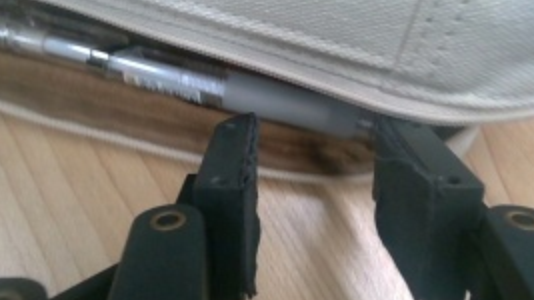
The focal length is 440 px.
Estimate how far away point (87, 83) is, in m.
0.135
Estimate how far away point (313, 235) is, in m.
0.129
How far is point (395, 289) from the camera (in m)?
0.125
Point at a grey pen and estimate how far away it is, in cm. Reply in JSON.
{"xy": [213, 87], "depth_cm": 12.2}
